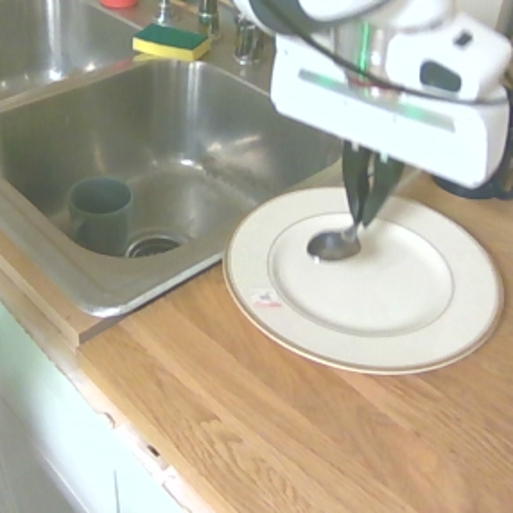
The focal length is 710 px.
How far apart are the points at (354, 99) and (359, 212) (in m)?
0.12
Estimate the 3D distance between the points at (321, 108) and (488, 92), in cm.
13.6
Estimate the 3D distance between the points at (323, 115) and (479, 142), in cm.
13.7
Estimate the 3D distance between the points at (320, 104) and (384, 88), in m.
0.07
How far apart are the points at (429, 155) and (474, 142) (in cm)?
4.4
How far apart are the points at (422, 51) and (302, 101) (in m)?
0.14
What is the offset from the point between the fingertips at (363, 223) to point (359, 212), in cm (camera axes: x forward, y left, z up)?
-2.0, 0.8, 1.0
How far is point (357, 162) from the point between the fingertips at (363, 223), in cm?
7.6
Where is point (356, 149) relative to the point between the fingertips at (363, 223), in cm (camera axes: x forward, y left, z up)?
-5.6, 2.0, 6.5
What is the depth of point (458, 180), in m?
0.54
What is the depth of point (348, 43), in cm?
51.2
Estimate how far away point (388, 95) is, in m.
0.54
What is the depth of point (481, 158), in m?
0.51
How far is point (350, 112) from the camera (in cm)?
57.8
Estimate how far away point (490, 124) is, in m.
0.50
